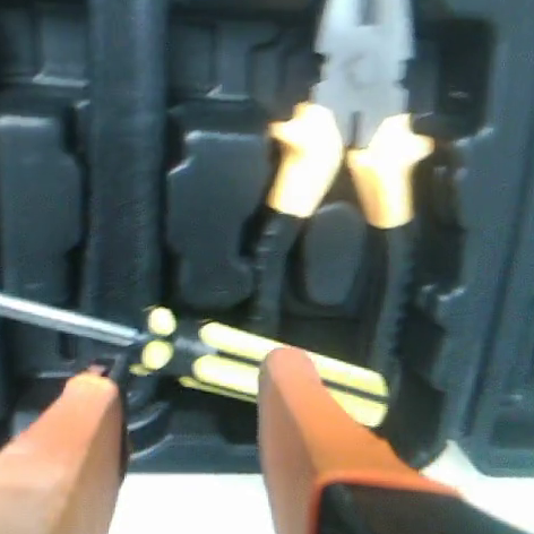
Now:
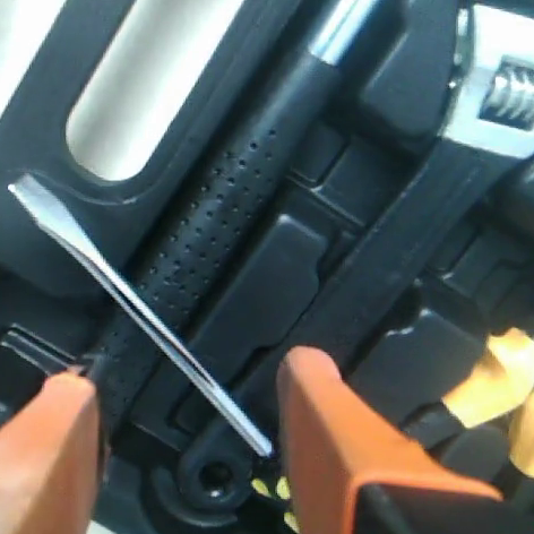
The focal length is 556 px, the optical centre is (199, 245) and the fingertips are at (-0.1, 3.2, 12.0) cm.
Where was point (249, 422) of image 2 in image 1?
[111, 323]
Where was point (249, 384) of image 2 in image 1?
[91, 290]
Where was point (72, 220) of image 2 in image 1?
out of view
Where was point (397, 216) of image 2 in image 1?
[106, 60]
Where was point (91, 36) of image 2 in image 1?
out of view
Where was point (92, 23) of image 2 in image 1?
out of view
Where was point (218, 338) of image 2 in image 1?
[28, 263]
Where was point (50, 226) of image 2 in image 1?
out of view
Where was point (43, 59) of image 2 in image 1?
out of view
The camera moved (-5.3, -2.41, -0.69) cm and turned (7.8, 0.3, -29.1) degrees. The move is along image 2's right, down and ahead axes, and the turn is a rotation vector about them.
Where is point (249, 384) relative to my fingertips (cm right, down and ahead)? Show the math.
Match in image 1: (91, 290)
Lens distortion: small
With the camera's turn undone = (91, 290) rotated by (-7.8, -0.3, 29.1) degrees = (59, 304)
Disparity in x = 59 - 249 = -190 px
Pixels from centre = 59 - 199 = -140 px
Depth = (focal length * move right - pixels from centre * move ahead) / disparity = (556 * (-5.3) - (-140) * (-0.69)) / (-190) = (-2946.8 - 96.6) / (-190) = -3043.4 / (-190) = 16.0 cm
Right of the camera = (x - centre x) * depth / focal length = (249 - 199) * 16.0 / 556 = 1.4 cm
Down from the camera = (y - centre y) * depth / focal length = (384 - 245) * 16.0 / 556 = 4.0 cm
From the fingertips = (right, down, depth) - fingertips = (1.4, 4.0, 16.0) - (-0.1, 3.2, 12.0) = (1.5, 0.8, 4.0) cm
If I closed now, would that point be between the fingertips? no
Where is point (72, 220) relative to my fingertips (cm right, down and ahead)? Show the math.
Match in image 1: out of view, so can't triangulate
Depth: about 13.4 cm
Right of the camera = (x - centre x) * depth / focal length = (72 - 199) * 13.4 / 556 = -3.1 cm
Down from the camera = (y - centre y) * depth / focal length = (220 - 245) * 13.4 / 556 = -0.6 cm
From the fingertips = (right, down, depth) - fingertips = (-3.1, -0.6, 13.4) - (-0.1, 3.2, 12.0) = (-3.0, -3.8, 1.4) cm
If I closed now, would that point be between the fingertips? no
